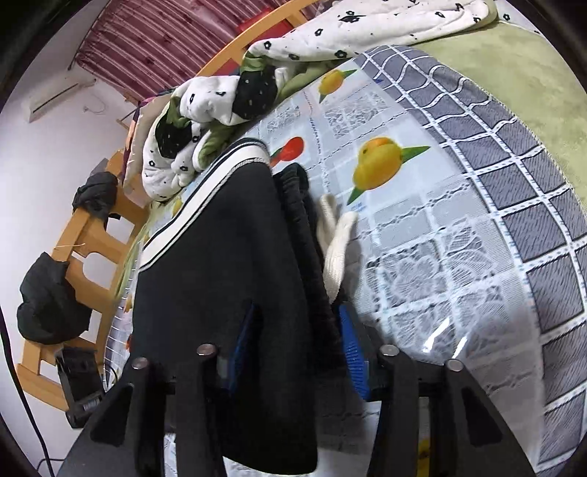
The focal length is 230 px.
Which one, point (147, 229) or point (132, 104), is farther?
point (132, 104)

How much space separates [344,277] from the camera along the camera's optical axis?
0.490 feet

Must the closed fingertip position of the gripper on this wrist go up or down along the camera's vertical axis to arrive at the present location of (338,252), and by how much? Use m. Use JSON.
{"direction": "up", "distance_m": 0.035}

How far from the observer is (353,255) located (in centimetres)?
15.3

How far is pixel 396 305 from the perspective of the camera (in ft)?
0.382

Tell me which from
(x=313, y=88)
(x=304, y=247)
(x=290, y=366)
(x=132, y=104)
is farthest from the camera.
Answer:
(x=132, y=104)

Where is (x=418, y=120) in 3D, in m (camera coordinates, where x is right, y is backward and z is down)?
(0.116, -0.169, -0.125)

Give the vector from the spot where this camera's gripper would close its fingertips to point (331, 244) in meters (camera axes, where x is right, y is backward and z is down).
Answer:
(0.022, -0.023, -0.040)

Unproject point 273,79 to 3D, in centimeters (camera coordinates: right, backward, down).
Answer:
(-6.1, -44.0, -42.2)

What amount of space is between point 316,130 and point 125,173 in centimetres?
81.3

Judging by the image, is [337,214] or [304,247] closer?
[304,247]

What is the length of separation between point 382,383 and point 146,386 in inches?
3.18

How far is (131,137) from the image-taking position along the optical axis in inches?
22.21

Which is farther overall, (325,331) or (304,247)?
(304,247)

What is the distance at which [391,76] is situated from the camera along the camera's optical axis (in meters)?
0.214

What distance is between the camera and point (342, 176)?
202 millimetres

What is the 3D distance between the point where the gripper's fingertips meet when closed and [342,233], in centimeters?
6.3

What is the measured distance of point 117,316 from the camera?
0.586m

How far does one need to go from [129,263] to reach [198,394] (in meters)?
1.002

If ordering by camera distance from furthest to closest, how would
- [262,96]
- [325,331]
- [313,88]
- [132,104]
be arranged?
[132,104], [262,96], [313,88], [325,331]

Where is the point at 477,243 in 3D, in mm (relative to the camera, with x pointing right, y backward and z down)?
(101, -98, -4)

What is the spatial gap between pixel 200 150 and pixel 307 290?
0.547 meters

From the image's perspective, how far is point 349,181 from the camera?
19.3 cm

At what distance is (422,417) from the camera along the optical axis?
74mm

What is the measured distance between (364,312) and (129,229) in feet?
4.298

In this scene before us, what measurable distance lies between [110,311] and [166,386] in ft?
3.259

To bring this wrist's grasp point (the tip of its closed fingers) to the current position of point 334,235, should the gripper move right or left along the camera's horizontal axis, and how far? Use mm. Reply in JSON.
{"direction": "right", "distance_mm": 25}
